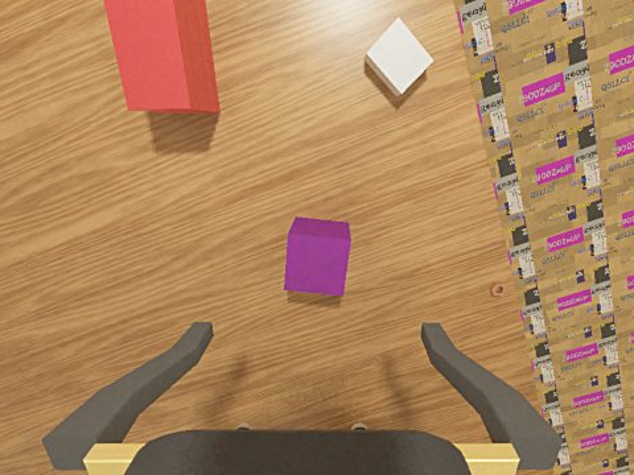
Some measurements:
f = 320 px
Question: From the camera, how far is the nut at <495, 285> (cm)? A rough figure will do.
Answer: 31

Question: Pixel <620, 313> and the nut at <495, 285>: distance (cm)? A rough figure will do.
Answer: 145

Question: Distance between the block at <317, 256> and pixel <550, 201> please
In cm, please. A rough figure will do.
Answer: 122

